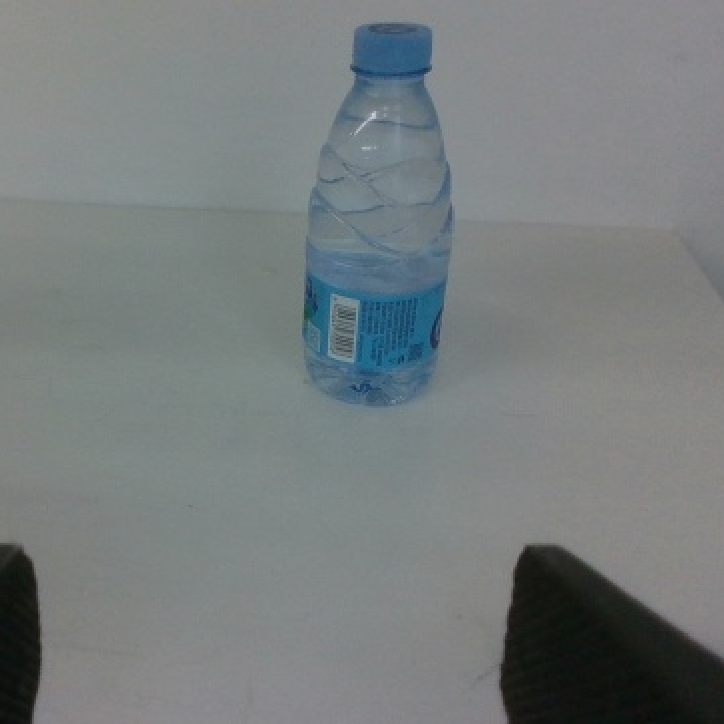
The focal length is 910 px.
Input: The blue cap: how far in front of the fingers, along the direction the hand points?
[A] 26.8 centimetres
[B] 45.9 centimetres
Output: A
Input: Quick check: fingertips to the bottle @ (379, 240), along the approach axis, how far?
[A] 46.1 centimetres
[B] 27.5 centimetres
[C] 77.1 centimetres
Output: B
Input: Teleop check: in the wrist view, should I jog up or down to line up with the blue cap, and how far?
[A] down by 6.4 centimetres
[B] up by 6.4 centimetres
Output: B
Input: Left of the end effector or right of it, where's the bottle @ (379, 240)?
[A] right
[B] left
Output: A
